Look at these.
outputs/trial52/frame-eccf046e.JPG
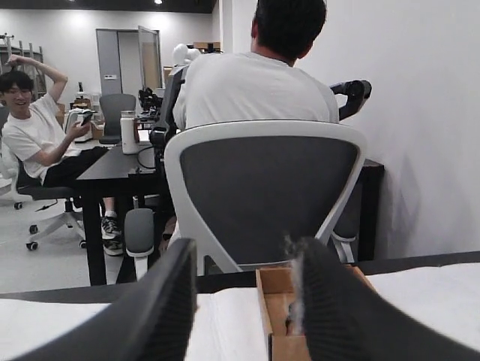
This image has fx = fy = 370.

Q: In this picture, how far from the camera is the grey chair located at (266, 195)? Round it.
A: Around 0.8 m
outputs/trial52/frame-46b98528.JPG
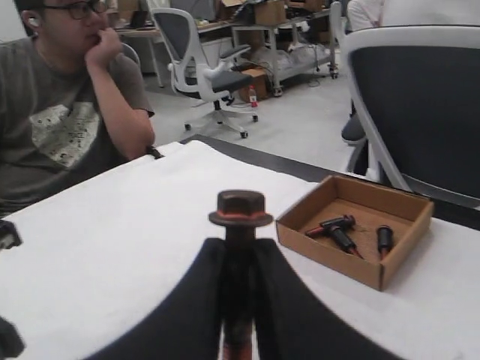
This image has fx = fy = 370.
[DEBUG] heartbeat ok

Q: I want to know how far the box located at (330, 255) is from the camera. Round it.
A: Around 0.5 m
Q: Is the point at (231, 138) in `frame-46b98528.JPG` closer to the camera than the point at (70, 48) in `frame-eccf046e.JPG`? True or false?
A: True
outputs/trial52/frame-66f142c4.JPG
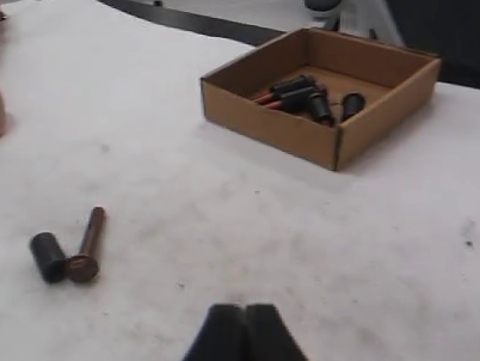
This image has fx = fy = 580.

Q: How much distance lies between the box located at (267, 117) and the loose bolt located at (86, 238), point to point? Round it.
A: Around 0.2 m
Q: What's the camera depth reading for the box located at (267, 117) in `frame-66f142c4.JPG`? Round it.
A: Around 0.5 m
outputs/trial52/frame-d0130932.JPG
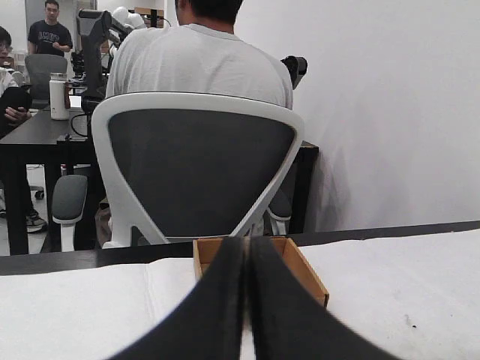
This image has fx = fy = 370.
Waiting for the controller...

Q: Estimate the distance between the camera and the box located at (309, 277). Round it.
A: Around 0.5 m
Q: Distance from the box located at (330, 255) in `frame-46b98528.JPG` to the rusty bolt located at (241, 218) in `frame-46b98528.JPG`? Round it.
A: Around 0.4 m
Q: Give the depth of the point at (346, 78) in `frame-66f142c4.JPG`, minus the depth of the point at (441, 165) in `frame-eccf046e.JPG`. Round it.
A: -0.6 m
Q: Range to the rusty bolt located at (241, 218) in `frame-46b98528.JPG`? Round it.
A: Around 0.1 m
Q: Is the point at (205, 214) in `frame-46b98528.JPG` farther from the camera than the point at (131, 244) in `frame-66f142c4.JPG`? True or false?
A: True
